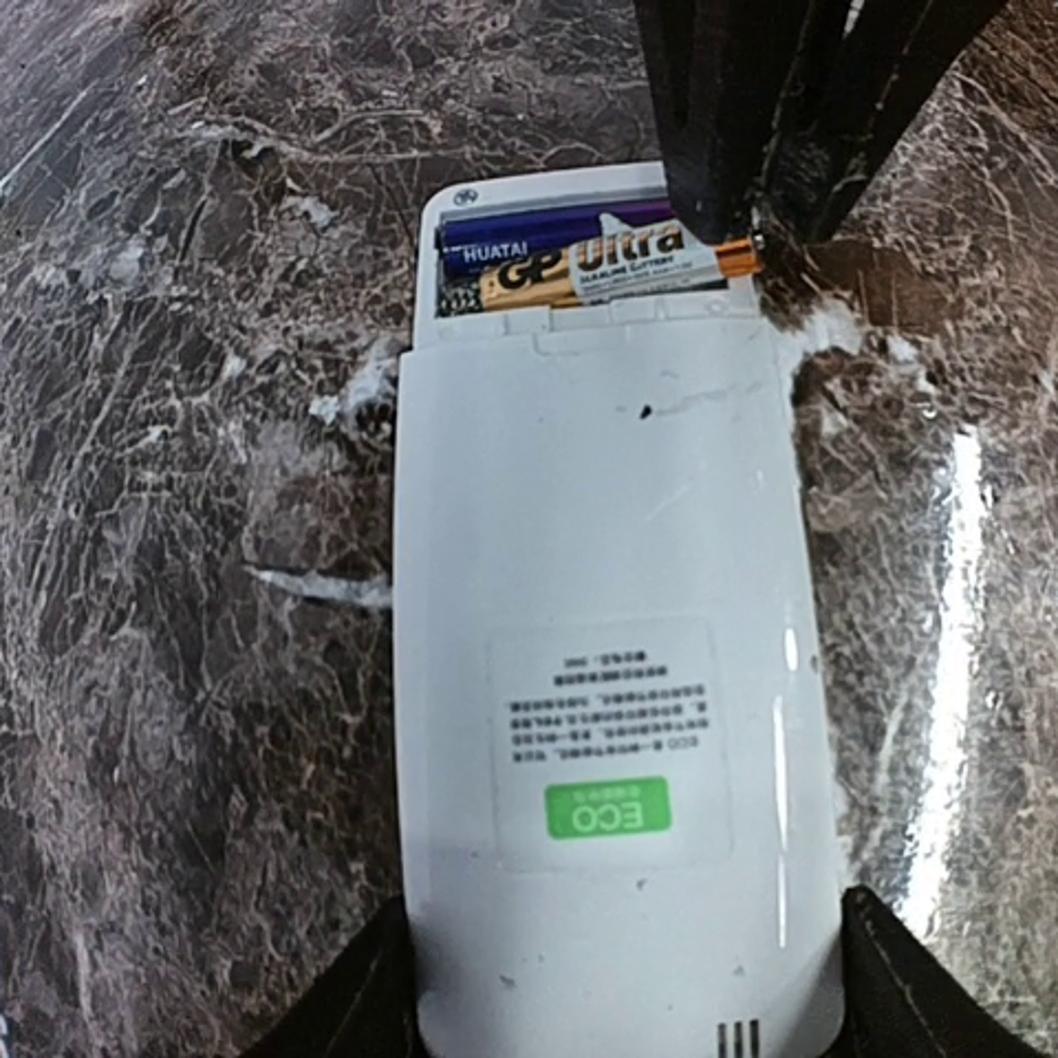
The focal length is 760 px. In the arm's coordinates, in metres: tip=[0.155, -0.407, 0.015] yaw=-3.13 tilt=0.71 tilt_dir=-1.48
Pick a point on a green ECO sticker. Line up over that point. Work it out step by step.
Green ECO sticker: pixel (629, 805)
Spot straight below the gripper: (632, 933)
Offset right in the image ≈ 0.001 m
Offset up in the image ≈ 0.019 m
Image right, in the arm's axes = (cos(yaw), sin(yaw)) = (cos(-3.13), sin(-3.13)) = (-1.000, -0.012)
Image up, in the arm's axes = (-sin(yaw), cos(yaw)) = (0.012, -1.000)
Move = offset right · image right + offset up · image up = 0.001 · (-1.000, -0.012) + 0.019 · (0.012, -1.000) = (-0.001, -0.019) m
Goal = tip + move = (0.155, -0.407) + (-0.001, -0.019) = (0.154, -0.426) m
Length of the move = √((-0.001)² + (-0.019)²) = 0.019 m
Lined up already (within 0.02 m)? 0.019 < 0.02, so yes
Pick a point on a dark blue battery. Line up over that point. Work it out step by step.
Dark blue battery: pixel (479, 243)
Spot straight below the gripper: (632, 933)
Offset right in the image ≈ -0.022 m
Offset up in the image ≈ 0.102 m
Image right, in the arm's axes = (cos(yaw), sin(yaw)) = (cos(-3.13), sin(-3.13)) = (-1.000, -0.012)
Image up, in the arm's axes = (-sin(yaw), cos(yaw)) = (0.012, -1.000)
Move = offset right · image right + offset up · image up = -0.022 · (-1.000, -0.012) + 0.102 · (0.012, -1.000) = (0.023, -0.102) m
Goal = tip + move = (0.155, -0.407) + (0.023, -0.102) = (0.178, -0.509) m
Length of the move = √(0.023² + (-0.102)²) = 0.105 m
Lined up already (within 0.02 m)? 0.105 ≥ 0.02, so no
